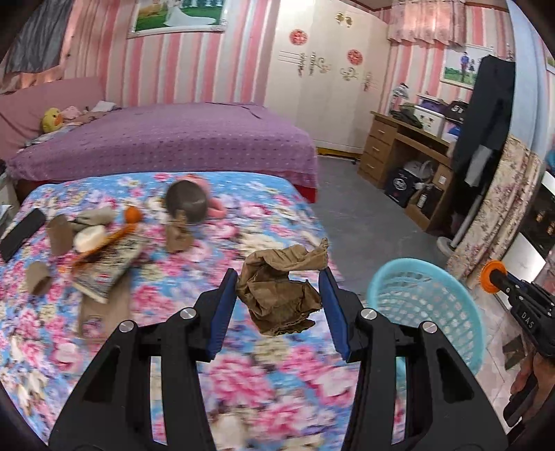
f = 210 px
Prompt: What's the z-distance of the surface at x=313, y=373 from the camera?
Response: It's about 17.1 cm away.

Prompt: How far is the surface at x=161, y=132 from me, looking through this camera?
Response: 87.7 cm from the camera.

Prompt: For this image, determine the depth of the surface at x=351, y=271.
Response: Looks like 100.3 cm.

